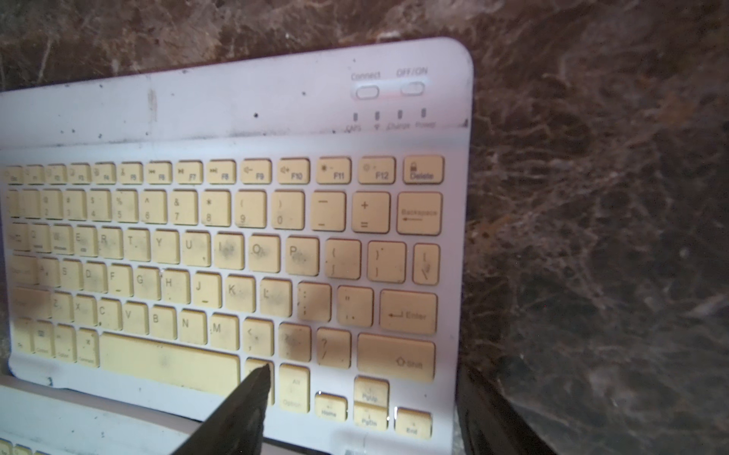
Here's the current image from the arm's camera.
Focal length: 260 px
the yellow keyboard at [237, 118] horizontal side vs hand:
Left
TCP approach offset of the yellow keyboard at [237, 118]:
5 cm
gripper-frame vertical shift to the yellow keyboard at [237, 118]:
8 cm up
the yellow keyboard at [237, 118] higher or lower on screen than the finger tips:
Higher
